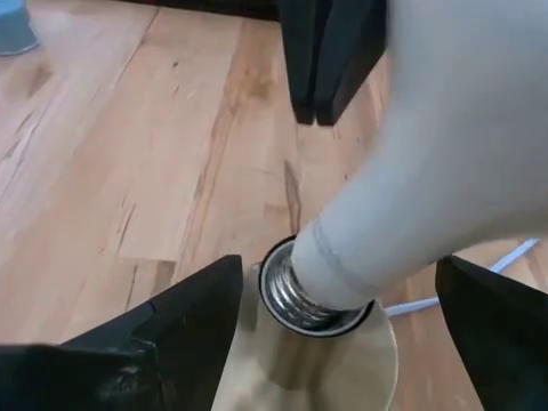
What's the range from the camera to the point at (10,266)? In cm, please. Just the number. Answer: 21.1
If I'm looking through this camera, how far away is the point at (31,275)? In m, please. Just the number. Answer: 0.208
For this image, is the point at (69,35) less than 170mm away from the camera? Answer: no
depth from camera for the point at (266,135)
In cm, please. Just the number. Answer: 29.5
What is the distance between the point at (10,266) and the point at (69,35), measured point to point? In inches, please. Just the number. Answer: 10.1
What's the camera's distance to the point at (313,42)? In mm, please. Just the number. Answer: 89
